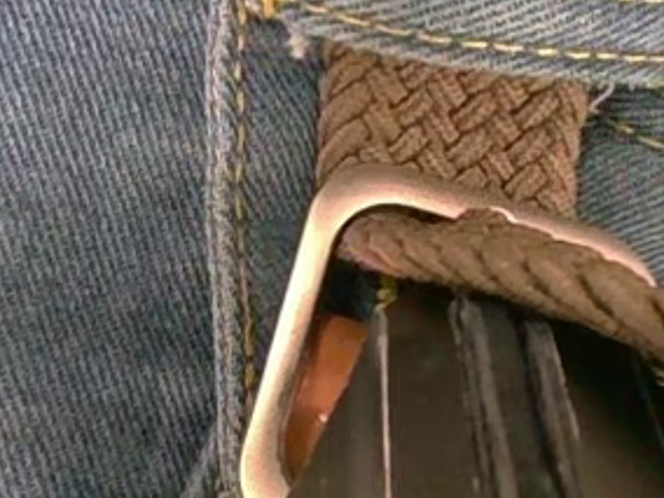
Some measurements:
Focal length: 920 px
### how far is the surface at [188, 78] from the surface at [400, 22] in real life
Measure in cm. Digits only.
2.5

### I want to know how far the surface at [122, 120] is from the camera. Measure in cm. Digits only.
10.6

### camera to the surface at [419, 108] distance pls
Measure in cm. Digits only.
9.9

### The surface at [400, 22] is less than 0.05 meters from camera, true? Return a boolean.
false

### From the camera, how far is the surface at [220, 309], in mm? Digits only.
103

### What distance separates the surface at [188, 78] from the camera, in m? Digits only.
0.106

